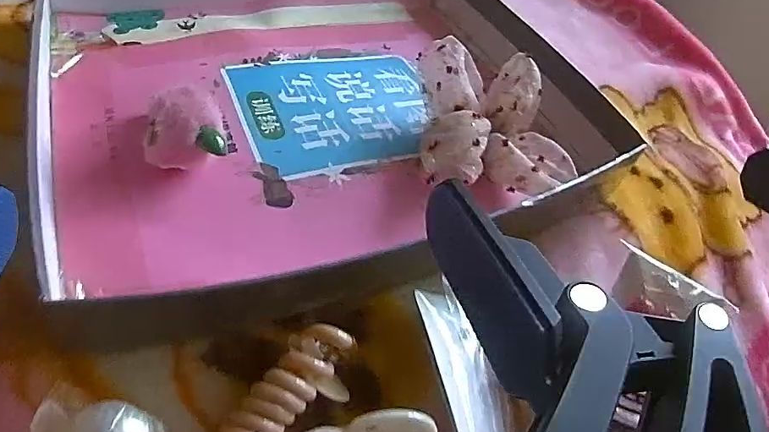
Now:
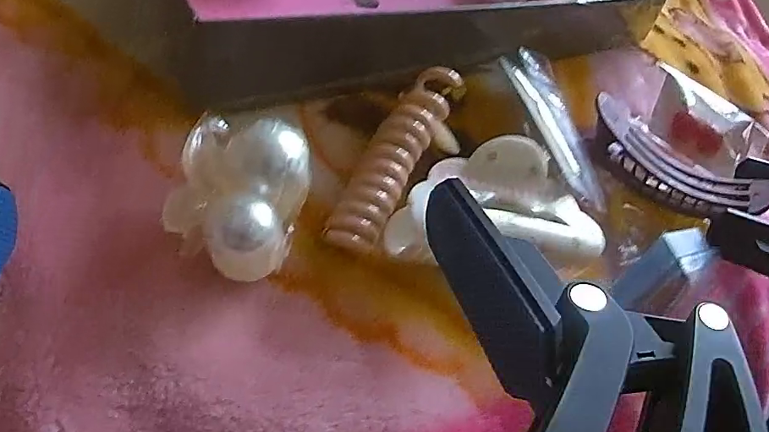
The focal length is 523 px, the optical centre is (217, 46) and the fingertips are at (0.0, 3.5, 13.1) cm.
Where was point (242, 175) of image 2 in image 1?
out of view
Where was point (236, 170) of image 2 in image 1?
out of view
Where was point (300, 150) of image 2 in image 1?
out of view
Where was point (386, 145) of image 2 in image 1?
[252, 415]
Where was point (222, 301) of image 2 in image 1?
out of view
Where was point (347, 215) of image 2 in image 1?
out of view
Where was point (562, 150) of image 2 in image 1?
[464, 398]
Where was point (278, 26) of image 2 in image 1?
[132, 305]
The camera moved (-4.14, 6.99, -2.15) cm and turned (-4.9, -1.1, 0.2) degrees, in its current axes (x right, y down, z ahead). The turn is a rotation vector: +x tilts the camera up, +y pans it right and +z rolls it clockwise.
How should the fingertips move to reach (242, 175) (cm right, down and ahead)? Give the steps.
Same point in image 1: out of view, so can't triangulate
Depth by eye ≈ 13.5 cm
Right of the camera = (x - centre x) × depth / focal length = (242 - 217) × 13.5 / 523 = 0.6 cm
Down from the camera = (y - centre y) × depth / focal length = (175 - 46) × 13.5 / 523 = 3.3 cm
Offset = (right, down, depth) - fingertips = (0.6, 3.3, 13.5) - (0.0, 3.5, 13.1) = (0.6, -0.2, 0.4) cm
Would the fingertips close on that exact spot? yes
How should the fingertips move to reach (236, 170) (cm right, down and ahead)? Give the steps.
Same point in image 1: out of view, so can't triangulate
Depth by eye ≈ 13.7 cm
Right of the camera = (x - centre x) × depth / focal length = (236 - 217) × 13.7 / 523 = 0.5 cm
Down from the camera = (y - centre y) × depth / focal length = (170 - 46) × 13.7 / 523 = 3.2 cm
Offset = (right, down, depth) - fingertips = (0.5, 3.2, 13.7) - (0.0, 3.5, 13.1) = (0.5, -0.3, 0.6) cm
Would the fingertips close on that exact spot? maybe
